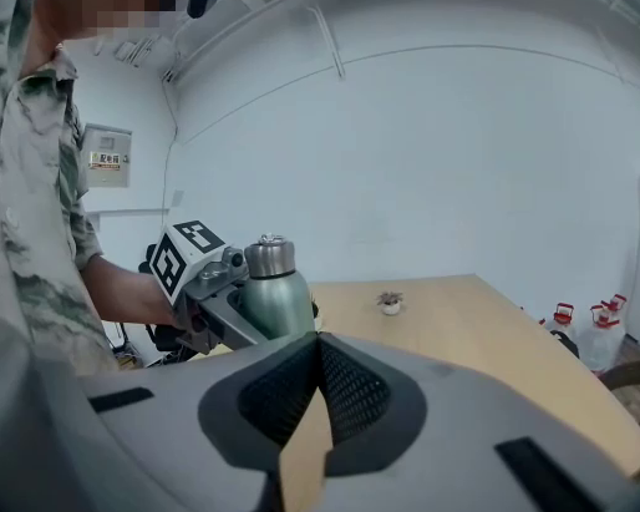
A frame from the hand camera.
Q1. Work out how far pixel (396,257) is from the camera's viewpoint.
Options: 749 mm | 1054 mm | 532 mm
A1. 1054 mm

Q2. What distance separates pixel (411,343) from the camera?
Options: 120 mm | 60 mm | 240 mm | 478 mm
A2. 478 mm

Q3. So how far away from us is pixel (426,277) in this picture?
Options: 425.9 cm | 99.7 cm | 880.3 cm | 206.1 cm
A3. 99.7 cm

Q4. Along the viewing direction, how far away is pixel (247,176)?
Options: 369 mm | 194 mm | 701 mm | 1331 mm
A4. 1331 mm

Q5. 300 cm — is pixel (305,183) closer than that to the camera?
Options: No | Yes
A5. Yes

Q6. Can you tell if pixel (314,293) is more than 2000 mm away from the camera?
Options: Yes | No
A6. No

